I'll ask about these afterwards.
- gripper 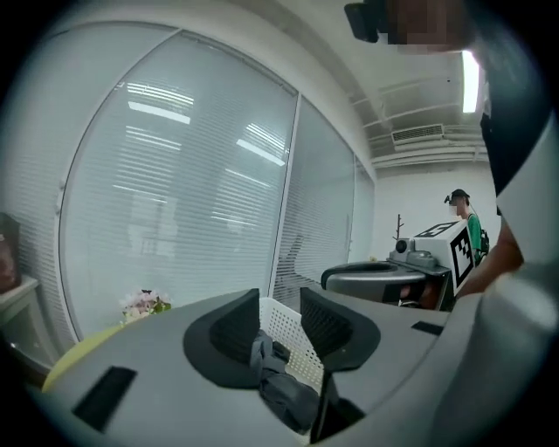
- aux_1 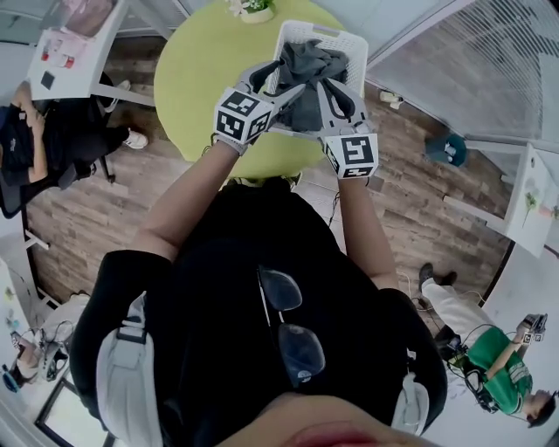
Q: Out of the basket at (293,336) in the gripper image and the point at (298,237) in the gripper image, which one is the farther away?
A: The point at (298,237) in the gripper image
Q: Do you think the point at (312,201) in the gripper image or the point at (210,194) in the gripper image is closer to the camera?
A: The point at (210,194) in the gripper image
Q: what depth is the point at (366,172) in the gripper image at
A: 68.9in
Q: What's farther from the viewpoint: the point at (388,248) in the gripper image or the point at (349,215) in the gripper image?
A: The point at (388,248) in the gripper image
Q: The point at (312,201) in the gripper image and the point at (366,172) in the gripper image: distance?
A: 59.5in
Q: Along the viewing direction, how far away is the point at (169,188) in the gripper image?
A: 17.1in
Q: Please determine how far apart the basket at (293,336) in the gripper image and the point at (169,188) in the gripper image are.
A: 27.9in
